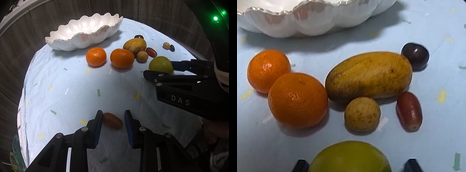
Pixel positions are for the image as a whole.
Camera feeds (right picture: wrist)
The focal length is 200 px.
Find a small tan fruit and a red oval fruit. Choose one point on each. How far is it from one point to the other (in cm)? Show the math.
Small tan fruit: at (362, 114), depth ~ 14.1 cm
Red oval fruit: at (409, 111), depth ~ 14.8 cm
Gap across the image ~ 3.6 cm
Depth gap = 14.8 - 14.1 = 0.7 cm
Distance = sqrt(gap across the image**2 + depth gap**2) = sqrt(3.6**2 + 0.7**2) = 3.7 cm
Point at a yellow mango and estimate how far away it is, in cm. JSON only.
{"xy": [369, 75], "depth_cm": 14.9}
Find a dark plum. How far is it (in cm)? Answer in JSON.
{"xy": [415, 55], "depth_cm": 18.3}
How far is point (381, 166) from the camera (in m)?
0.09
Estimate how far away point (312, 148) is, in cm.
14.5
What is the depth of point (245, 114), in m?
0.17
